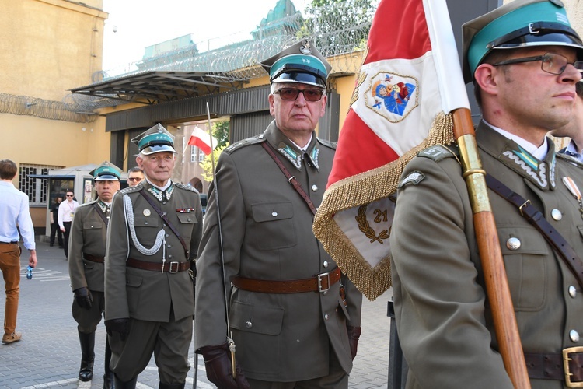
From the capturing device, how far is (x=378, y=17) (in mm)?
2398

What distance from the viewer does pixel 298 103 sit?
3.22 meters

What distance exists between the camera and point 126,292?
456 centimetres

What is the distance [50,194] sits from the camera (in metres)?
21.1

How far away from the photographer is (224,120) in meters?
18.2

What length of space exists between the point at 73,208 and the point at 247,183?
15489mm

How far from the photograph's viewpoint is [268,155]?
3270mm

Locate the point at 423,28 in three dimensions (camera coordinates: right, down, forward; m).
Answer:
(0.48, -0.61, 2.21)

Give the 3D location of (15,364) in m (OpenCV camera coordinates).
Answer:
(-2.77, 1.70, 6.08)

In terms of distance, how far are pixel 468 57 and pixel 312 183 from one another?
1.40 meters

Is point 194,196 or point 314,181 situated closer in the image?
point 314,181

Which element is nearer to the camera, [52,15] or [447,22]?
[447,22]

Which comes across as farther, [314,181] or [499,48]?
[314,181]

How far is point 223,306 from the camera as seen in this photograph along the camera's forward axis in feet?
9.66

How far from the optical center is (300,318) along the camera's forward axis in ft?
9.83

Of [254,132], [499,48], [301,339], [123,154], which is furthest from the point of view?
[123,154]

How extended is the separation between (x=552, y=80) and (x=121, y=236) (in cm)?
362

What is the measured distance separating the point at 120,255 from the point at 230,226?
6.24 feet

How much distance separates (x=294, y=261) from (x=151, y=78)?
1533cm

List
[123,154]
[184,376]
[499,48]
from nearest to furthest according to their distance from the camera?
[499,48] → [184,376] → [123,154]

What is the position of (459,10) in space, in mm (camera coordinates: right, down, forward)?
(793, -870, 2865)

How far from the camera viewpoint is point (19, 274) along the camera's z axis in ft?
24.1

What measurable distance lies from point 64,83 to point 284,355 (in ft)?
77.9
